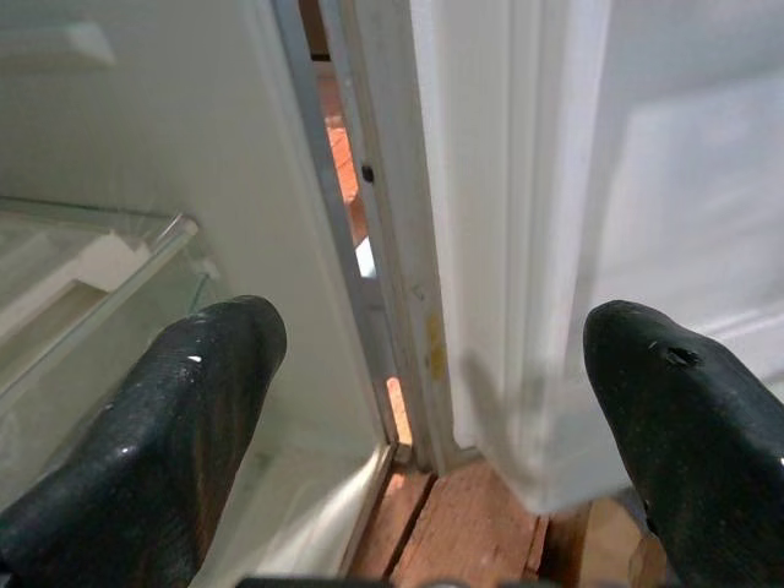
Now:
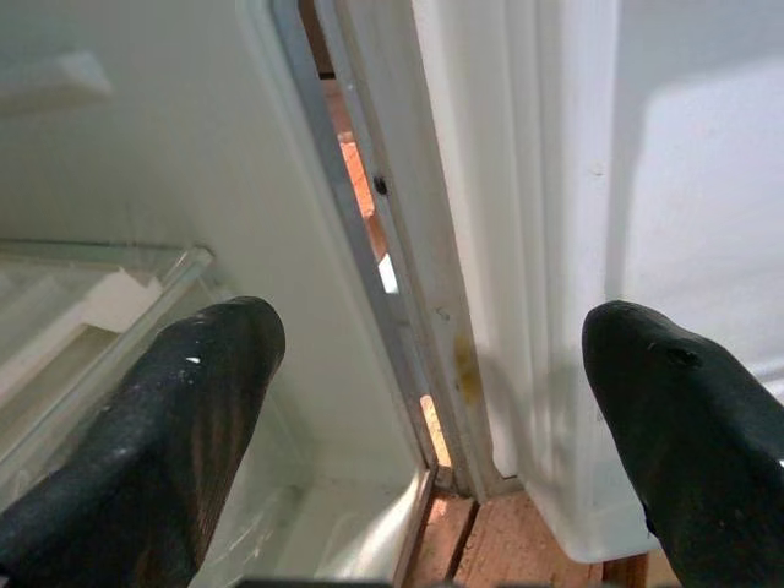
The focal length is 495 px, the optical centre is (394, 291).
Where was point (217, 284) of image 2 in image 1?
[201, 255]
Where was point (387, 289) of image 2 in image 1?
[363, 273]
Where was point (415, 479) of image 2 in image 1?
[376, 453]
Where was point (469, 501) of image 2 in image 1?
[426, 476]
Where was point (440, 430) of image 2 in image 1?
[403, 410]
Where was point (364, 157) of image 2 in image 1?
[354, 145]
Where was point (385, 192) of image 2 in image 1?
[371, 180]
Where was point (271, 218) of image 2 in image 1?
[260, 195]
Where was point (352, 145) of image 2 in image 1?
[340, 130]
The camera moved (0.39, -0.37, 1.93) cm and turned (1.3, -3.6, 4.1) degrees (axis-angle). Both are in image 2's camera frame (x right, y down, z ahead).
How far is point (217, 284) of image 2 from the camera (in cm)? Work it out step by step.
Same point in image 1: (201, 255)
Lens distortion: small
Corrected for the turn = (201, 255) rotated by (-1.3, 3.6, -4.1) degrees = (235, 279)
Parallax in x = 235 - 217 = 18 px
Pixels from centre = 235 - 394 = -159 px
Depth = (focal length * move right - pixels from centre * move ahead) / parallax = (495 * 0.39 - (-159) * 1.93) / 18 = (193.05 - (-306.87)) / 18 = 499.92 / 18 = 27.8 cm
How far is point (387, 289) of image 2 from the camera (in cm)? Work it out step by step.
Same point in image 1: (363, 273)
Lens distortion: small
Corrected for the turn = (363, 273) rotated by (-1.3, 3.6, -4.1) degrees = (393, 285)
Parallax in x = 393 - 387 = 6 px, too small to triangulate
Estimated depth ≈ 26.3 cm
